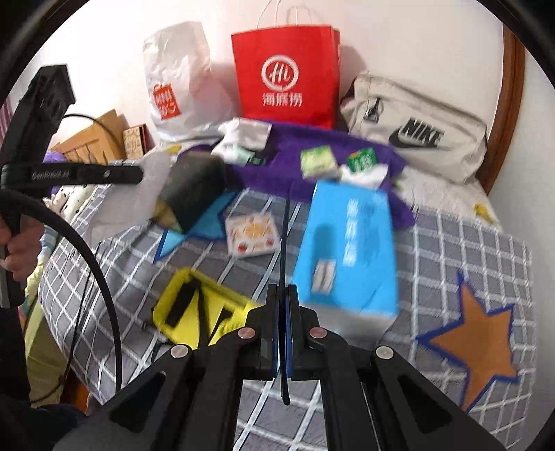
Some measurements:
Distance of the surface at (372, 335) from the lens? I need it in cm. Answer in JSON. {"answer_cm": 16.7}
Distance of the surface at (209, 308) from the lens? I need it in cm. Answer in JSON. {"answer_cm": 18.7}
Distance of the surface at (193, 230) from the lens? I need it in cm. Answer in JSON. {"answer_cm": 28.0}
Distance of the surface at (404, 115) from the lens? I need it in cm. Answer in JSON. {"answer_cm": 32.5}
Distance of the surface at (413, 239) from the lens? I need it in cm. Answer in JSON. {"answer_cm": 24.6}
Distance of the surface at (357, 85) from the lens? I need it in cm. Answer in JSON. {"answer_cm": 36.1}
